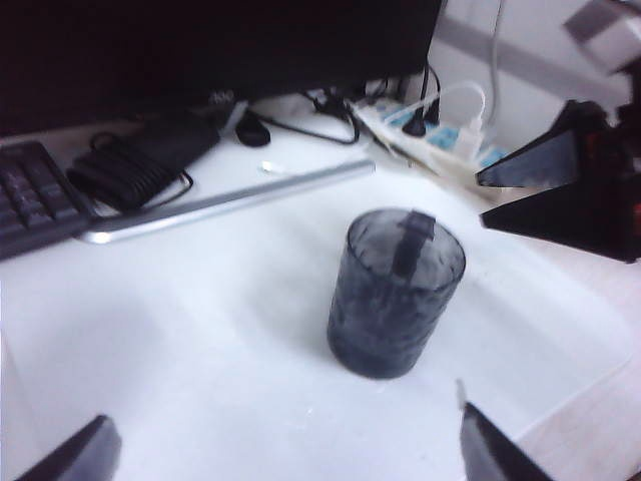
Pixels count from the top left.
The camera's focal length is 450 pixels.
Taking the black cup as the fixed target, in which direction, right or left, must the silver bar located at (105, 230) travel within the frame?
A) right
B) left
A

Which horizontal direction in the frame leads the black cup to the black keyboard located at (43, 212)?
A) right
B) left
B

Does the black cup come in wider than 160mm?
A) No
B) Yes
A

